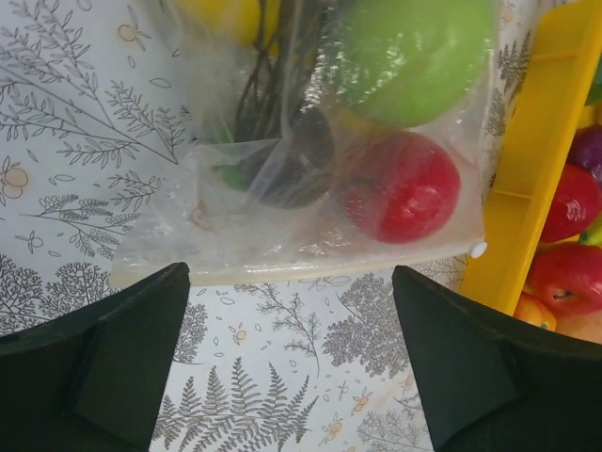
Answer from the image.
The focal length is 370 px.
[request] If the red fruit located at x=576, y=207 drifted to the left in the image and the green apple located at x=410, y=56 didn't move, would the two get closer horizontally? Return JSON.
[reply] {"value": "yes"}
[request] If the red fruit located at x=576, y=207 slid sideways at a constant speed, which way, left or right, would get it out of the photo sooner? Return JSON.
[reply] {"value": "right"}
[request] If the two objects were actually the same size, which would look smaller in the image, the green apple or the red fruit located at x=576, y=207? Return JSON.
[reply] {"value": "the red fruit"}
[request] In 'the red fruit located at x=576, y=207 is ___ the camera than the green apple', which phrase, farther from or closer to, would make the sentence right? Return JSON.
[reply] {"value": "farther from"}
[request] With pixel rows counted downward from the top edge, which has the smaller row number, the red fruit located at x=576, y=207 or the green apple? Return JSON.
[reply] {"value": "the green apple"}
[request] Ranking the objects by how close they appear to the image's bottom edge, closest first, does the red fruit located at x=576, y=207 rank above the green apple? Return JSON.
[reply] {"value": "yes"}
